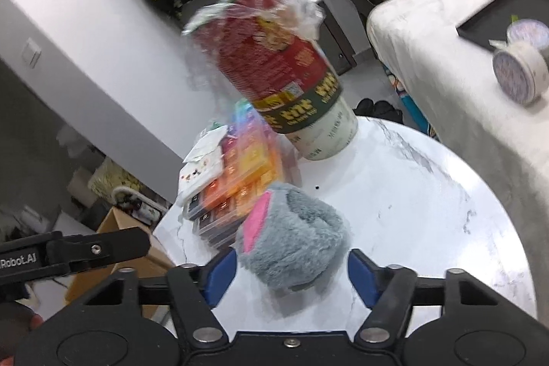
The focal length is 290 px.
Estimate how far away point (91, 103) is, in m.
0.815
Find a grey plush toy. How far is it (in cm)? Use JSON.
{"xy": [292, 238], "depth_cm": 20.4}
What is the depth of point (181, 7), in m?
1.342
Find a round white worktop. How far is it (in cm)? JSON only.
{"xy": [436, 207], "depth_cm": 20.8}
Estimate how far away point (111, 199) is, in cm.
115.7
